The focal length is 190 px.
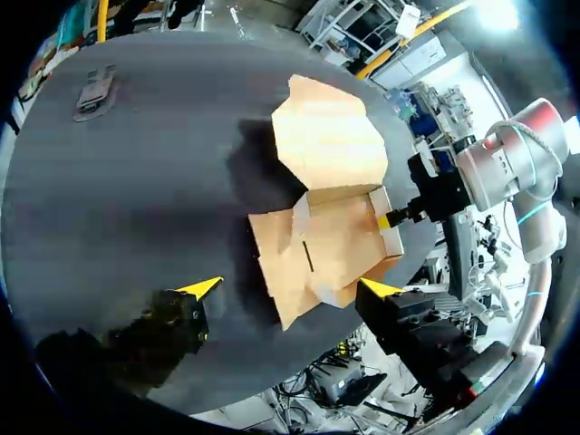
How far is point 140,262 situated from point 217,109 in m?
0.225

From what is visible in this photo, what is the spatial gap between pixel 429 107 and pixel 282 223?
4656 mm

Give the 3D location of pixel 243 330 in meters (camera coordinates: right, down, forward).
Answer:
(-0.055, 0.133, 0.182)

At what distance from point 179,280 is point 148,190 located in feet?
0.337

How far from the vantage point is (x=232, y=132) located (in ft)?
0.787

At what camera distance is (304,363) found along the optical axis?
207 mm

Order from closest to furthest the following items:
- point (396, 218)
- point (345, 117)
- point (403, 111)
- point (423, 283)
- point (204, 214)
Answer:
1. point (204, 214)
2. point (345, 117)
3. point (396, 218)
4. point (423, 283)
5. point (403, 111)

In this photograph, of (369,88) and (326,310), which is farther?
(369,88)

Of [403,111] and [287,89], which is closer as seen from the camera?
[287,89]

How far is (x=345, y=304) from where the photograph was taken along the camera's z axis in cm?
21.5

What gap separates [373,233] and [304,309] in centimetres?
19.9

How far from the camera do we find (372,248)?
32.6 centimetres

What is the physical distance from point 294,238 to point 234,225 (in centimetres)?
8.0

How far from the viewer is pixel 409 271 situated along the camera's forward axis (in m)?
0.400

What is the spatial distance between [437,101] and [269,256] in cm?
488.7

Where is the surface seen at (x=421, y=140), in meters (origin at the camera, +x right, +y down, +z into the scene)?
(2.715, -1.494, 3.115)

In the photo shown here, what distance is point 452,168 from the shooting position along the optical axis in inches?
117.03

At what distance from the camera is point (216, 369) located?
0.491 feet

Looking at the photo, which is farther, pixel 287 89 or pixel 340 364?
pixel 340 364

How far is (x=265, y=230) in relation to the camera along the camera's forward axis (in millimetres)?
226

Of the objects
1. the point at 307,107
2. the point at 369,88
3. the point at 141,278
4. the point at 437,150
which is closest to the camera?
the point at 141,278

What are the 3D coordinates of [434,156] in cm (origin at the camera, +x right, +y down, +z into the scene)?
(319.3, -125.6, 326.9)

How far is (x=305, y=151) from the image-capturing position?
224mm
